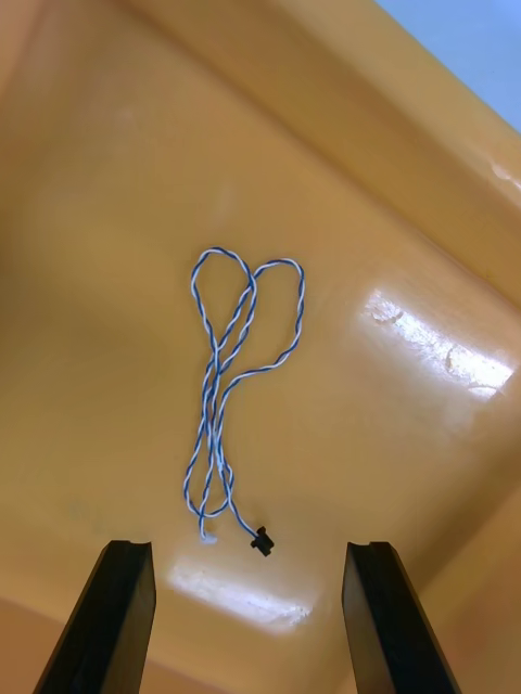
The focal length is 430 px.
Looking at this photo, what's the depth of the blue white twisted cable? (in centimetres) 20.5
